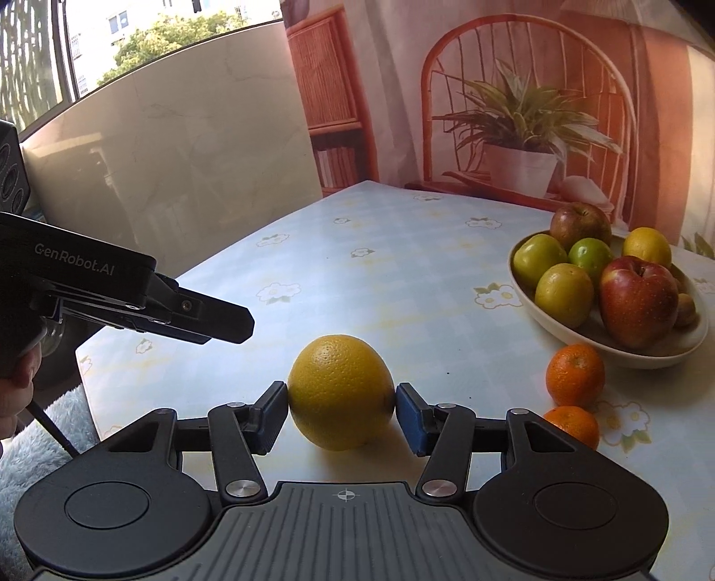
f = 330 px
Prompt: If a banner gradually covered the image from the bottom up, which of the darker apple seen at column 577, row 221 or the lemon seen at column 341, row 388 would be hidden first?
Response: the lemon

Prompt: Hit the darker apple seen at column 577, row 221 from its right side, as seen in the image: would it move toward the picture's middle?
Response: yes

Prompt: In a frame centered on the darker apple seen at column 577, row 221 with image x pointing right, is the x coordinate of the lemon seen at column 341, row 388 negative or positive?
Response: negative

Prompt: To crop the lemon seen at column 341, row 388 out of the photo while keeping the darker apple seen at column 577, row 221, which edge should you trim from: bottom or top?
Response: bottom

